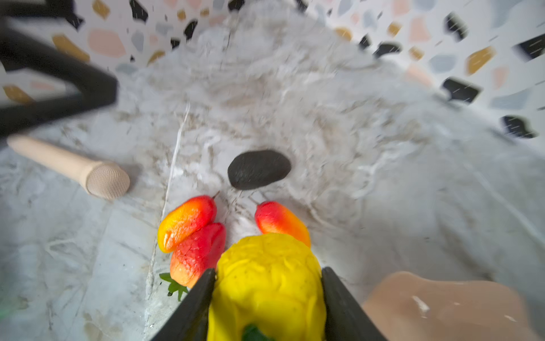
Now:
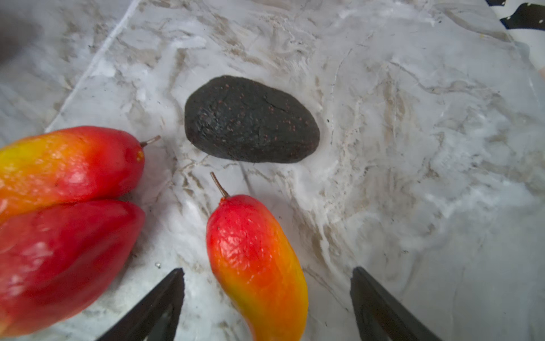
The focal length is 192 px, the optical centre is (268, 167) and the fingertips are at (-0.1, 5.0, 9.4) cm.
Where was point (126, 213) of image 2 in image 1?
[219, 227]
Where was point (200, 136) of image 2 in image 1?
[239, 183]
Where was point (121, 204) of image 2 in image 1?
[216, 224]
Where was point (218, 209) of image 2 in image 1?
[257, 209]
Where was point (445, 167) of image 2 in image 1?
[363, 148]
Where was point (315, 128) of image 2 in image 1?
[286, 159]
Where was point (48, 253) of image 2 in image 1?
[198, 248]
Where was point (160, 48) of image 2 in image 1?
[199, 150]
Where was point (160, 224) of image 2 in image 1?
[231, 232]
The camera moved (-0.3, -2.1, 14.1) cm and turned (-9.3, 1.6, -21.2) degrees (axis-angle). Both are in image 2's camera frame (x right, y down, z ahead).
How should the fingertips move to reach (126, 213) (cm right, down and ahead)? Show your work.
Match in image 1: (219, 227)
Lens distortion: small
Corrected for the turn = (219, 227) rotated by (9.3, -1.6, 21.2) degrees = (202, 173)
Shift in x = 202 - 126 = 76 px
Pixels from centre = 202 - 268 = -66 px
Depth = (focal length * move right - pixels from centre * move ahead) / shift = (192 * (-0.3) - (-66) * 14.1) / 76 = (-57.6 - (-930.6)) / 76 = 873 / 76 = 11.5 cm
Right of the camera: about -8.5 cm
Down from the camera: about 2.6 cm
Offset = (right, down, depth) - fingertips = (-8.5, 2.6, 11.5) - (-0.1, 5.0, 9.4) = (-8.4, -2.4, 2.1) cm
Would closing now pinch that exact spot? no
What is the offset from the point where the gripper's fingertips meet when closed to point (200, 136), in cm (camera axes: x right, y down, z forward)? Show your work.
Match in image 1: (239, 183)
Lens distortion: small
Corrected for the turn = (239, 183) rotated by (9.3, -1.6, 21.2) degrees = (235, 140)
Shift in x = 235 - 200 = 35 px
Pixels from centre = 235 - 268 = -33 px
Depth = (focal length * move right - pixels from centre * move ahead) / shift = (192 * (-0.3) - (-33) * 14.1) / 35 = (-57.6 - (-465.3)) / 35 = 407.7 / 35 = 11.6 cm
Right of the camera = (x - centre x) * depth / focal length = (200 - 268) * 11.6 / 192 = -4.1 cm
Down from the camera = (y - centre y) * depth / focal length = (136 - 167) * 11.6 / 192 = -1.9 cm
Offset = (right, down, depth) - fingertips = (-4.1, -1.9, 11.6) - (-0.1, 5.0, 9.4) = (-4.0, -6.9, 2.2) cm
Would closing now pinch that exact spot? no
